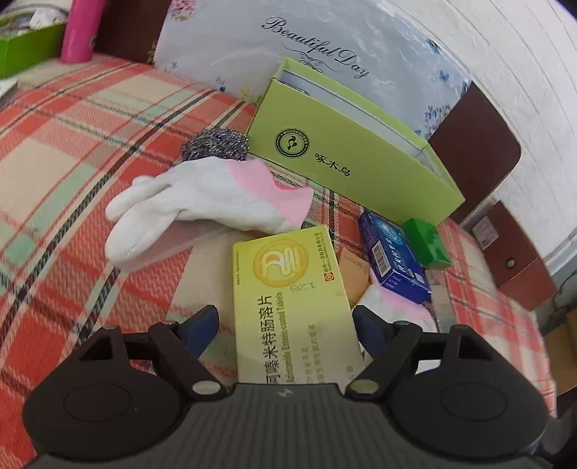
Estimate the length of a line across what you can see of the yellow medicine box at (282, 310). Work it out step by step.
True size ~ 6.3 cm
Edges: (234, 314), (349, 306)
Apparent size = sqrt((349 - 234)**2 + (314 - 306)**2) = 115 px
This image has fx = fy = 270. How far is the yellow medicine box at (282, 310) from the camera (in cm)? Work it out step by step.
Distance from the camera = focal length * true size / apparent size = 270 * 6.3 / 115 = 14.8 cm
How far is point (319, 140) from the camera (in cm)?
26.1
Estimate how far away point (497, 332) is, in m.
0.33
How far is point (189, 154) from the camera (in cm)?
19.0
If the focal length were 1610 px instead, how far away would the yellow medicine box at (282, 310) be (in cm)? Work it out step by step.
Distance from the camera = focal length * true size / apparent size = 1610 * 6.3 / 115 = 88.2 cm
